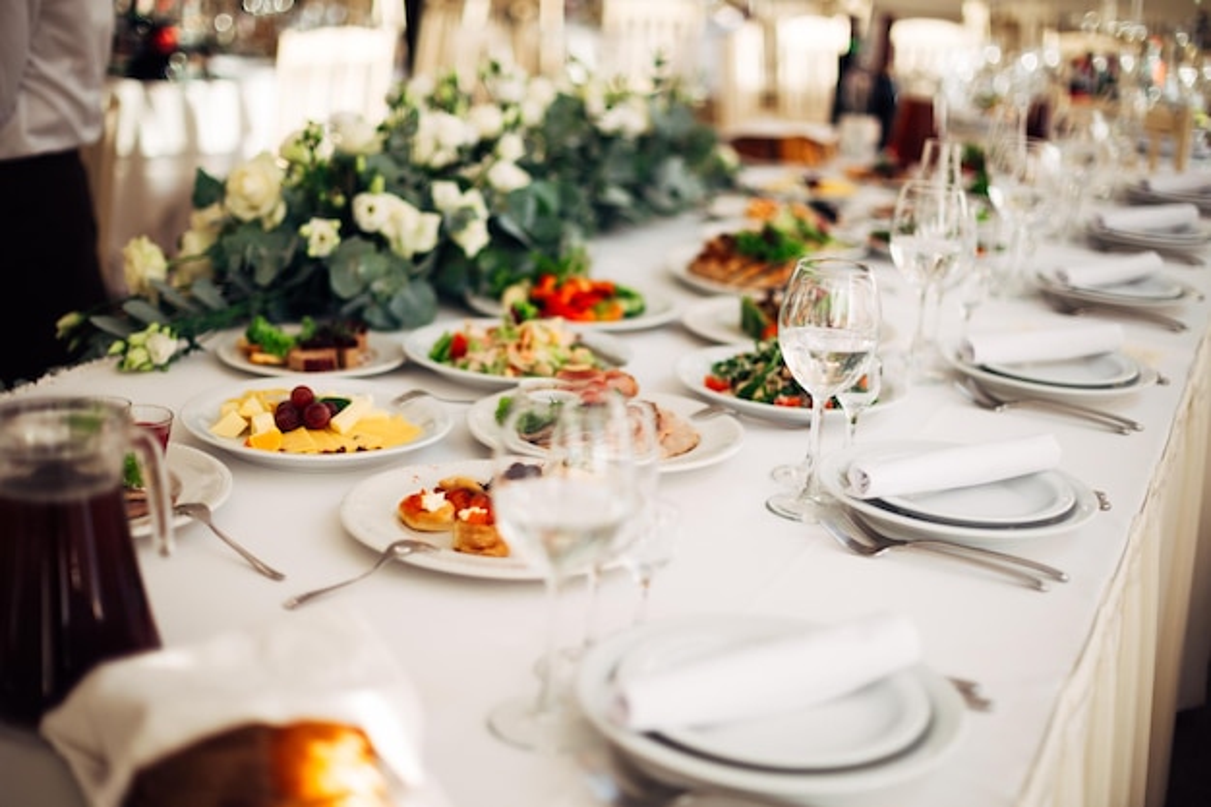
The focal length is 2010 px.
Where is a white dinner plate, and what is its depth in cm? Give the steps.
Pixel: (751, 775)
Edges: (577, 689), (941, 759)
Size in the image = sqrt((941 - 577)**2 + (759 - 689)**2) = 371 px
True size ~ 24.7 cm
Depth = focal length * true size / size in the image = 2010 * 24.7 / 371 = 133.8 cm
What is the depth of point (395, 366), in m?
2.31
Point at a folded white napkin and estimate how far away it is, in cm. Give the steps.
Pixel: (767, 676)
Edges: (616, 711), (917, 637)
Size in the image = sqrt((917 - 616)**2 + (711 - 637)**2) = 310 px
True size ~ 21.4 cm
Depth = focal length * true size / size in the image = 2010 * 21.4 / 310 = 138.8 cm
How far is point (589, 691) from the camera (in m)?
1.39
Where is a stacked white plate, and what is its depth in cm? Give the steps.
Pixel: (966, 504)
Edges: (821, 482), (1092, 515)
Size in the image = sqrt((1092 - 821)**2 + (515 - 482)**2) = 273 px
True size ~ 25.0 cm
Depth = focal length * true size / size in the image = 2010 * 25.0 / 273 = 184.1 cm
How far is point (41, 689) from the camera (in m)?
1.40
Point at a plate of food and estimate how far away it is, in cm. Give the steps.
Pixel: (668, 424)
Edges: (467, 413), (743, 438)
Size in the image = sqrt((743 - 467)**2 + (438 - 413)**2) = 277 px
True size ~ 27.9 cm
Depth = focal length * true size / size in the image = 2010 * 27.9 / 277 = 202.5 cm
